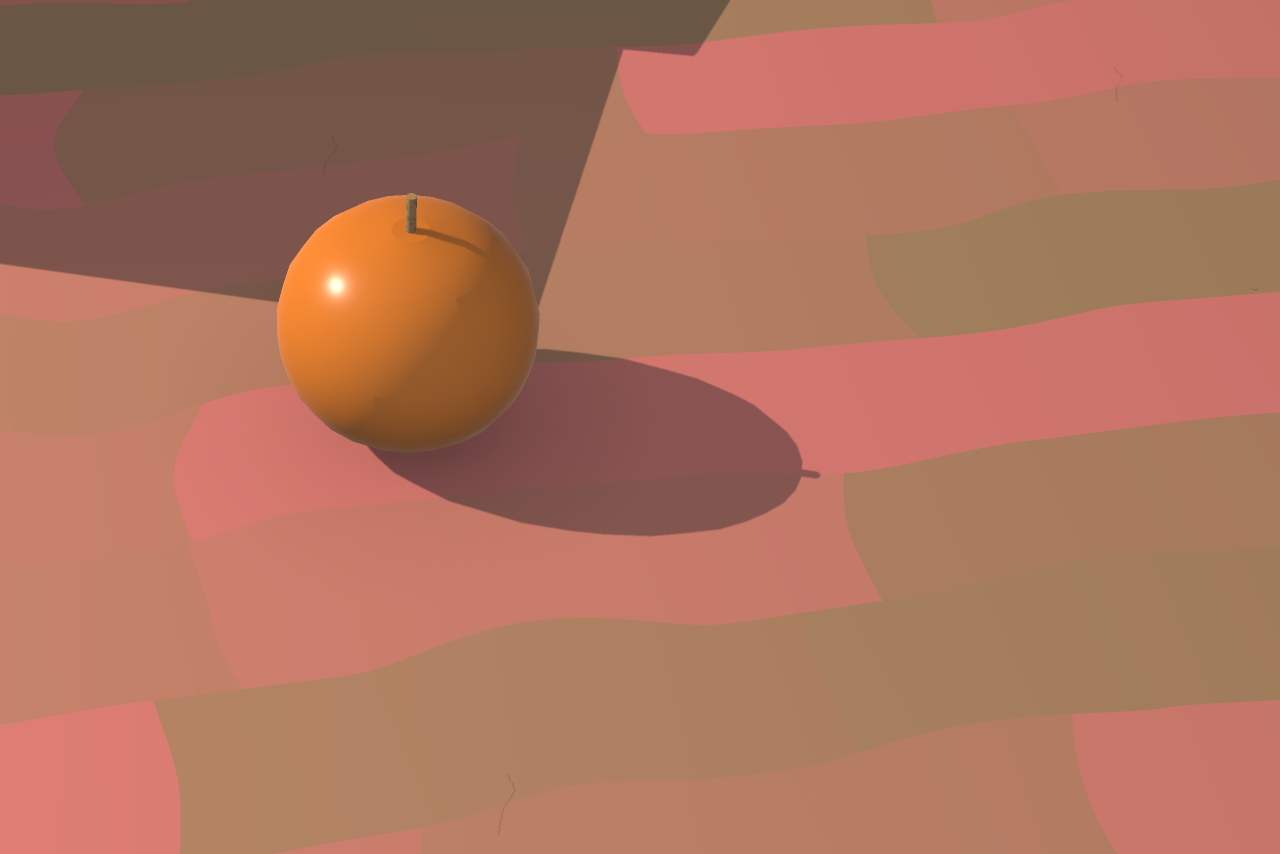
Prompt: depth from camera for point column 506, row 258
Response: 68.3 centimetres.

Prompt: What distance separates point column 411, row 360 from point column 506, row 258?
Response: 3.7 centimetres.

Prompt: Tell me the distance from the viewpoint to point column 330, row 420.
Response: 68.4 centimetres.

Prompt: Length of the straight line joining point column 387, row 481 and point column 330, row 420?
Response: 2.3 centimetres.

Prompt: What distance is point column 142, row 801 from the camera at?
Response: 61.9 centimetres.

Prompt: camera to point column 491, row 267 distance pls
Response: 67.7 centimetres.

